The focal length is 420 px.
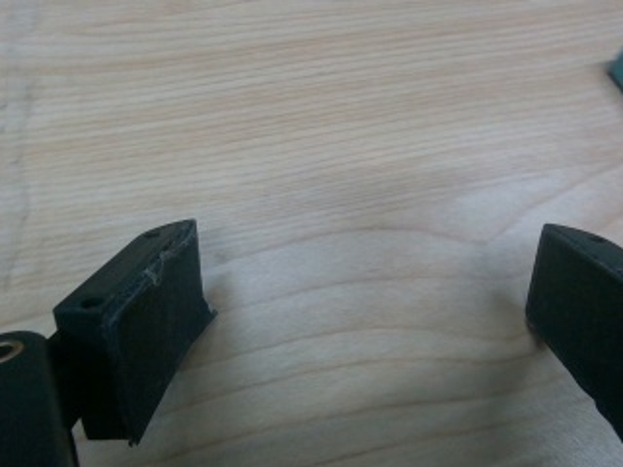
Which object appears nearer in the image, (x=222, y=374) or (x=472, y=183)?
(x=222, y=374)

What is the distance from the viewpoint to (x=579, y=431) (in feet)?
0.287

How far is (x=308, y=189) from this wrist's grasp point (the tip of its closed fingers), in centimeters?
2.5

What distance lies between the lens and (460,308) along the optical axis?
10.1 cm

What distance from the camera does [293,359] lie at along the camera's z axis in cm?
9.7

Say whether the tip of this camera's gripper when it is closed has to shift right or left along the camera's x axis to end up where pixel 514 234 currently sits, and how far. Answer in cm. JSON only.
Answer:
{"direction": "right", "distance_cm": 4.0}

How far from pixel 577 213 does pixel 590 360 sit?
0.055m

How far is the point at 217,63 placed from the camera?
5.58 inches

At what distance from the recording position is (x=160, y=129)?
0.130 m

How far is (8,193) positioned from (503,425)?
14.1 cm

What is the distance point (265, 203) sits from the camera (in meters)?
0.116

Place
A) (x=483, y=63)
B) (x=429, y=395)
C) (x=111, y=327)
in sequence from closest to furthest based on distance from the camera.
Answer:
1. (x=111, y=327)
2. (x=429, y=395)
3. (x=483, y=63)

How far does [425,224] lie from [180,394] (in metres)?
0.073

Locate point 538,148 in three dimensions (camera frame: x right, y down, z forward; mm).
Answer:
(67, -25, 122)

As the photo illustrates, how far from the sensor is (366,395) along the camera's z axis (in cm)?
9.3

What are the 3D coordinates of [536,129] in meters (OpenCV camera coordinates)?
(0.068, -0.032, 0.125)

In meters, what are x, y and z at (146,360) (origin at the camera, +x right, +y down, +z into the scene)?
(-0.027, 0.021, 0.070)

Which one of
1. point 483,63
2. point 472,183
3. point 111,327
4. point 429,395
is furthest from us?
point 483,63

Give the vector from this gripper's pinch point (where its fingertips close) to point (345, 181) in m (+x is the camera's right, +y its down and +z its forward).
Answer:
(-0.004, -0.022, 0.006)

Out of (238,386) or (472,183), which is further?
(472,183)

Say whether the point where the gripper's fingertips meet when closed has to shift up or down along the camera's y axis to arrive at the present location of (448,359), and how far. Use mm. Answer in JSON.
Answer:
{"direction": "down", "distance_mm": 21}

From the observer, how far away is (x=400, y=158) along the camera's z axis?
0.400 ft

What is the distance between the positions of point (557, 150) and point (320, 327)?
87 mm

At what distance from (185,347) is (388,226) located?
58 millimetres

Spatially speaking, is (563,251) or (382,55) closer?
(563,251)

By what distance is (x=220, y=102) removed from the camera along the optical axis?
134 millimetres

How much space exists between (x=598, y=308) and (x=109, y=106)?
0.460ft
